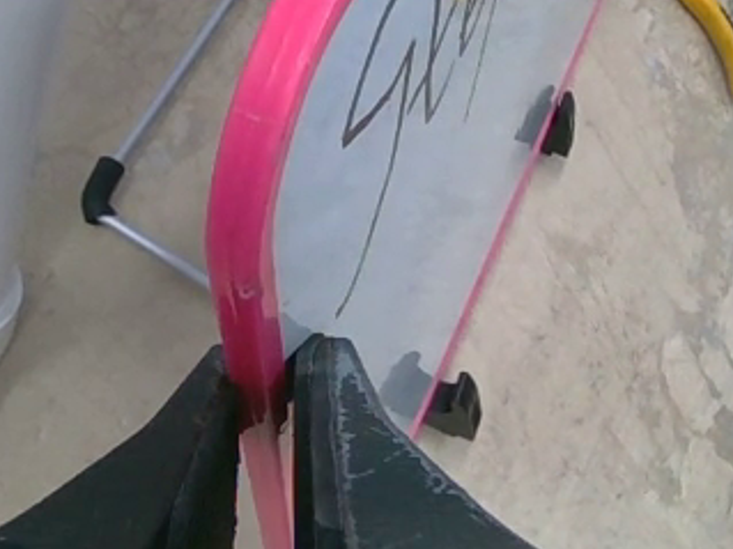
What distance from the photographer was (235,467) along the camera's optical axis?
0.312 feet

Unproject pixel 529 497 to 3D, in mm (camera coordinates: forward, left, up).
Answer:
(406, -65, -89)

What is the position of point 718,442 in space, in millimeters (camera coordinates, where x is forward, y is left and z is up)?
(455, -158, -75)

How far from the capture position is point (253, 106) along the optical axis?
10.0 cm

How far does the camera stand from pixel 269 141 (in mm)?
101

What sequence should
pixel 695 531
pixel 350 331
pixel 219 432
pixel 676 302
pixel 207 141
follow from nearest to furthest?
1. pixel 219 432
2. pixel 350 331
3. pixel 207 141
4. pixel 695 531
5. pixel 676 302

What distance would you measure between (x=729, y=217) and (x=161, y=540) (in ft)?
1.571

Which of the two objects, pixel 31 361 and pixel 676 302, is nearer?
pixel 31 361

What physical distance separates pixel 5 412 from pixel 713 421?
0.306 m

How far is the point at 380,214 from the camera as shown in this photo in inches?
6.44

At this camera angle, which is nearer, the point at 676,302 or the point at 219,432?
the point at 219,432

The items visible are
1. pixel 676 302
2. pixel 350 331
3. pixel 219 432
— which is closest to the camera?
pixel 219 432

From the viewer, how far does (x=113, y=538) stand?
0.076m

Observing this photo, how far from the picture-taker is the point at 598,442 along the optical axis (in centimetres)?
42.9

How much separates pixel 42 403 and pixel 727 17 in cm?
41.8

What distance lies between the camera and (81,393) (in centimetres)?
34.5

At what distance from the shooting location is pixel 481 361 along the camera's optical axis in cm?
42.0

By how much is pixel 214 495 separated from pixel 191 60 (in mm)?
347

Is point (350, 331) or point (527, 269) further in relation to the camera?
point (527, 269)

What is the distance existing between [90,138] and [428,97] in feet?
0.799

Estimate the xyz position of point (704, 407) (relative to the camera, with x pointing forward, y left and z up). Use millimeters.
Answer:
(459, -153, -60)

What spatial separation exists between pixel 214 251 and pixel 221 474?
2.7 cm

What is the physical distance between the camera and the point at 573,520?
411 mm
